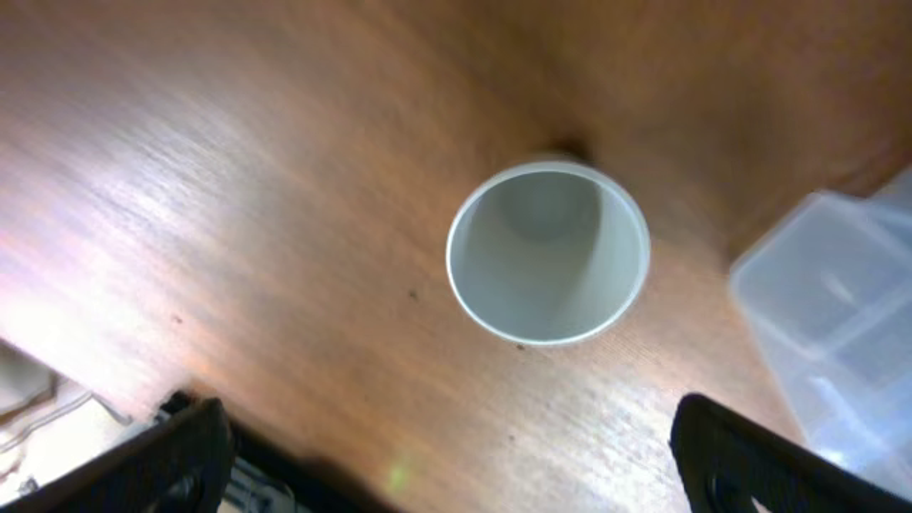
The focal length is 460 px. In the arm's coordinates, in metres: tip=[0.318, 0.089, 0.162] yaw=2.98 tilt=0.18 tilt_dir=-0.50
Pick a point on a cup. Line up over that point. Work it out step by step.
Cup: pixel (549, 232)
Going straight down, the gripper lands at: (510, 201)
Gap right in the picture ≈ 0.022 m
Gap up in the picture ≈ -0.017 m
Picture right, in the arm's axes = (cos(yaw), sin(yaw)) = (cos(2.98), sin(2.98)) = (-0.987, 0.161)
Picture up, in the arm's axes = (-sin(yaw), cos(yaw)) = (-0.161, -0.987)
Move = gap right · picture right + gap up · picture up = 0.022 · (-0.987, 0.161) + (-0.017) · (-0.161, -0.987) = (-0.019, 0.020) m
New position = tip + move = (0.318, 0.089) + (-0.019, 0.020) = (0.299, 0.109) m
Length of the move = √((-0.019)² + 0.020²) = 0.028 m
Lined up to begin with (within 0.02 m)? 0.028 ≥ 0.02, so no
